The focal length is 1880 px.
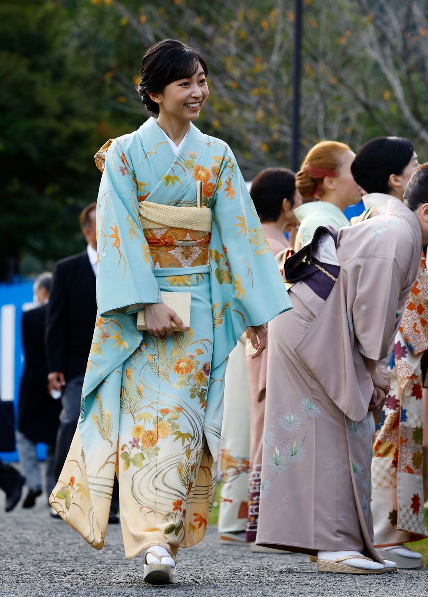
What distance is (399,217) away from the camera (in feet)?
26.5

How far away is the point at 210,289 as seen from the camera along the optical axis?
777 cm

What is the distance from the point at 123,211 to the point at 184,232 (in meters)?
0.31

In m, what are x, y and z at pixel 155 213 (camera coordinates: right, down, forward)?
(-0.23, -0.34, 7.55)

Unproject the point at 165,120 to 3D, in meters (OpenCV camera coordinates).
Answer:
(-0.20, -0.75, 7.87)

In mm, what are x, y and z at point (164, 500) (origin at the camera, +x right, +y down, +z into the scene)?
(-186, 762, 7074)

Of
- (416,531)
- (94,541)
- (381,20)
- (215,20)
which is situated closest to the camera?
(94,541)

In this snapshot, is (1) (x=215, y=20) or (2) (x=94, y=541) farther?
(1) (x=215, y=20)

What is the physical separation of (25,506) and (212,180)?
8809 mm

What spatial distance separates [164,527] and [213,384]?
818mm

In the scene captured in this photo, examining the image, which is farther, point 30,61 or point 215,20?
point 30,61

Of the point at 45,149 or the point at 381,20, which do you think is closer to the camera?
the point at 381,20

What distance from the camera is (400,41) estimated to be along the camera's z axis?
2084 cm

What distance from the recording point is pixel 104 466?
7.25 m

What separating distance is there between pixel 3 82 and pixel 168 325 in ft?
141

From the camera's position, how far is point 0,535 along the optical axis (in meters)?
11.3

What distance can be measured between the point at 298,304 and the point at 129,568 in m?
1.39

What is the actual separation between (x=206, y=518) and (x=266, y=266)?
108cm

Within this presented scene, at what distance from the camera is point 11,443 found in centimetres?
1437

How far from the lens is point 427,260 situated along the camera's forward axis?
30.3 feet

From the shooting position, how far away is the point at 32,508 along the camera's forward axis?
16266 millimetres

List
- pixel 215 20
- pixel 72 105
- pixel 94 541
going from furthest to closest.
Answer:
pixel 72 105
pixel 215 20
pixel 94 541

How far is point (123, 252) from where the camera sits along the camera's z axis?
24.1ft
